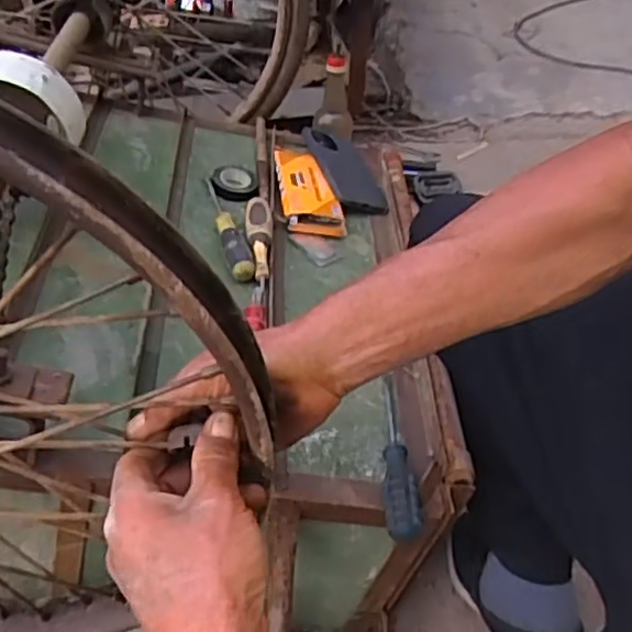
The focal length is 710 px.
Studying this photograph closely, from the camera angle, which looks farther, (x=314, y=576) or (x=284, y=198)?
(x=284, y=198)

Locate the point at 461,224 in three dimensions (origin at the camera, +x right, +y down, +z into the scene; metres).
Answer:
(0.093, -0.059, 0.449)

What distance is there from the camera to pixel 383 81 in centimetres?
182.3

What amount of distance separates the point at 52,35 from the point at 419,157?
0.902m

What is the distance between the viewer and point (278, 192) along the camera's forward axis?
898mm

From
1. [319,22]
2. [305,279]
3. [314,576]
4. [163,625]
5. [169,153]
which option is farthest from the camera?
[319,22]

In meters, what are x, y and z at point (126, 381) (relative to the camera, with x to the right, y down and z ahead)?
(-0.171, 0.058, 0.649)

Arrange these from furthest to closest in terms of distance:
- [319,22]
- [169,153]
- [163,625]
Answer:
[319,22]
[169,153]
[163,625]

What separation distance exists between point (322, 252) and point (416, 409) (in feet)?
0.799

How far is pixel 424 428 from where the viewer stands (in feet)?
2.302

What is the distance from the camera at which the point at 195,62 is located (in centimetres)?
156.2

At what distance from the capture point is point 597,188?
1.356ft

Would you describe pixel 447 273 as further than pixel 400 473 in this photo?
No

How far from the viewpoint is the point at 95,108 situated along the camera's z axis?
95.1 cm

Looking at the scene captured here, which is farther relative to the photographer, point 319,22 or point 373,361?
point 319,22

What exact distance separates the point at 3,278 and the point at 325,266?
37.2 centimetres

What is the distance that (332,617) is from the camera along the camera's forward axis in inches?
30.02

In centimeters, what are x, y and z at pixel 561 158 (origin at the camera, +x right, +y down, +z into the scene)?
(15.5, -10.0, 44.1)

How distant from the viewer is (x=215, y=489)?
371 millimetres

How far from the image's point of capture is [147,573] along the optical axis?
0.351 metres

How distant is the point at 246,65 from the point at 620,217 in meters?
1.351

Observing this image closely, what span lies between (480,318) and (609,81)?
1.652m
